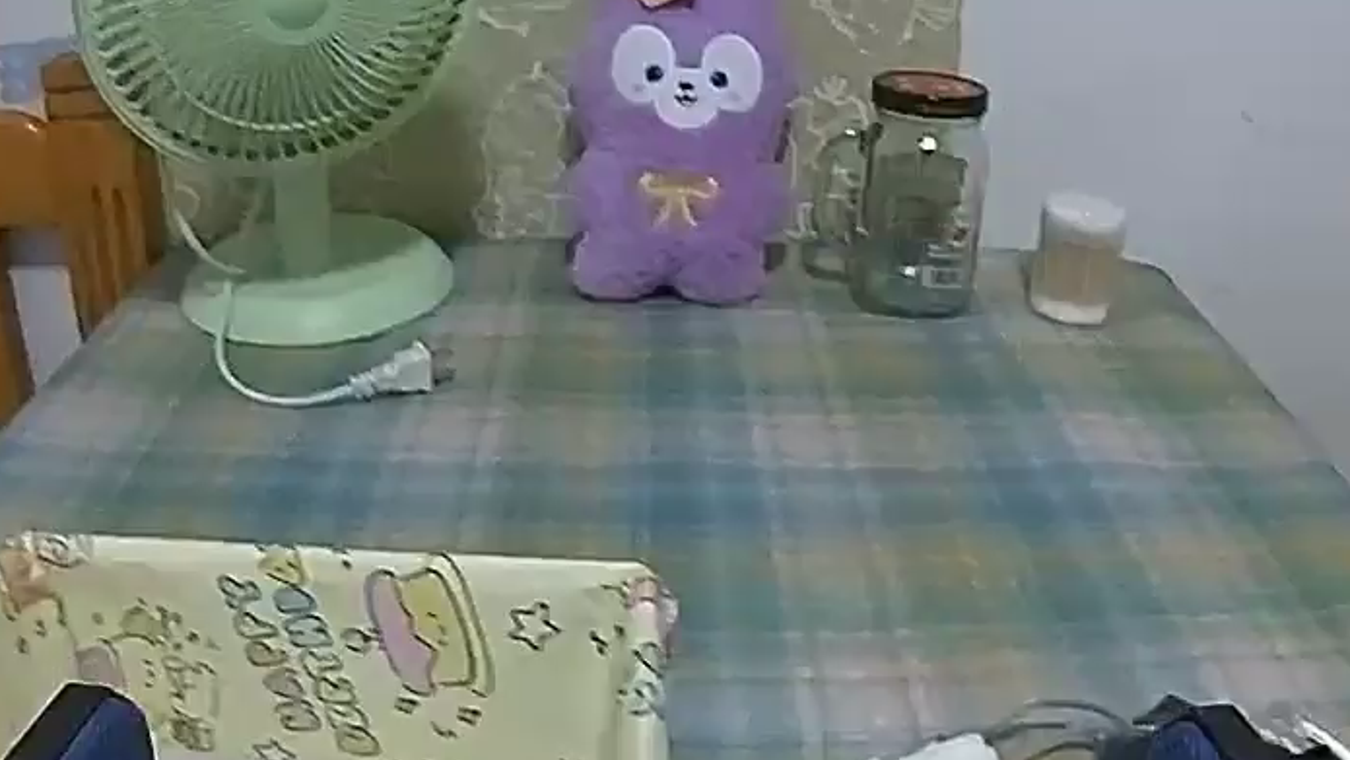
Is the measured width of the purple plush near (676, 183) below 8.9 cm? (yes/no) no
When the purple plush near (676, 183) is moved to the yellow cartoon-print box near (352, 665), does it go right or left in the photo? left
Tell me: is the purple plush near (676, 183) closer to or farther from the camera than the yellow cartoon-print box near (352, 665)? farther
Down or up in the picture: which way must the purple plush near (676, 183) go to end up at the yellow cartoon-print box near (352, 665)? down
